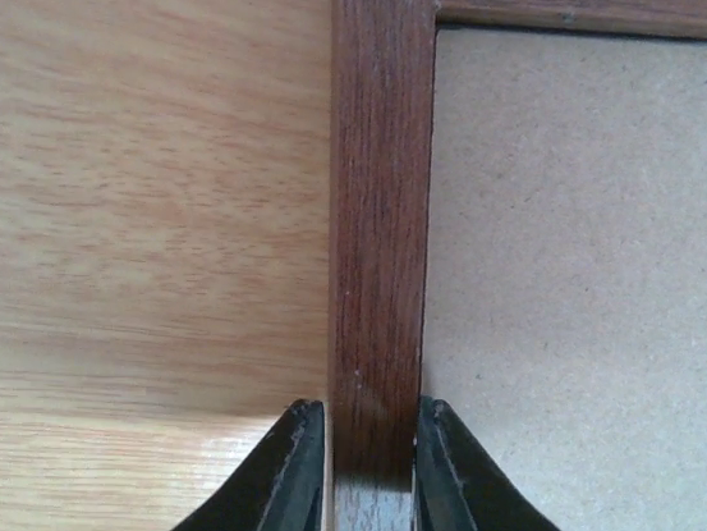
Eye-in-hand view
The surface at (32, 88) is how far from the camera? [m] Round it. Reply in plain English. Somewhere near 0.09 m.
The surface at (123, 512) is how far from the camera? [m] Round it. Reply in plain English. Somewhere near 0.11 m.
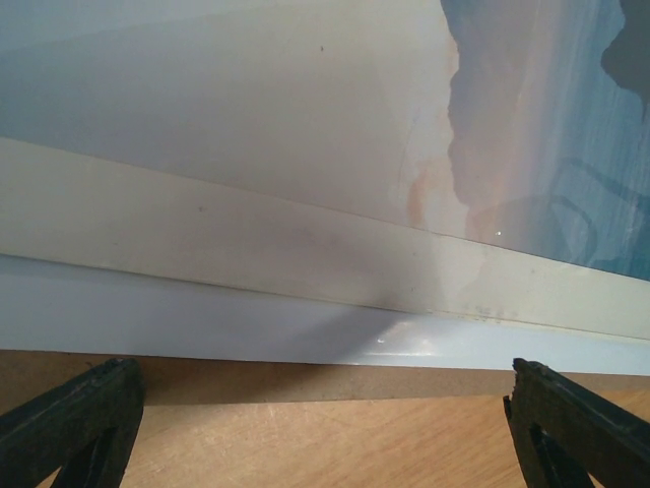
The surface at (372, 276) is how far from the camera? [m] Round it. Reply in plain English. Somewhere near 0.12 m.
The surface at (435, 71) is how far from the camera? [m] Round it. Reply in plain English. Somewhere near 0.12 m.
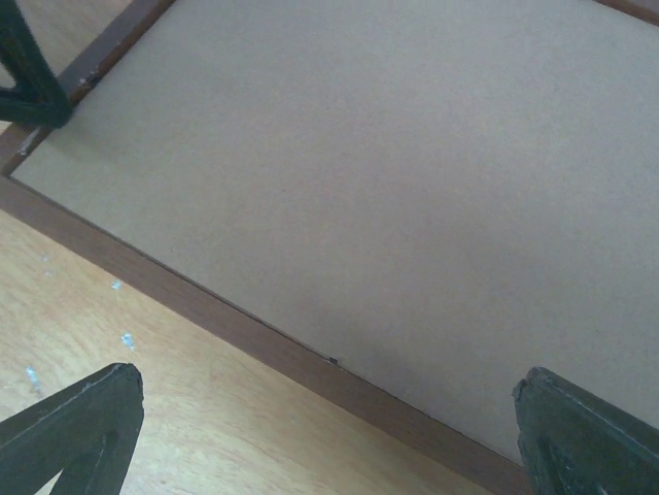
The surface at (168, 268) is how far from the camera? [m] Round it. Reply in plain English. Somewhere near 0.21 m.
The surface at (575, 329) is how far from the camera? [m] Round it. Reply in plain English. Somewhere near 0.21 m.
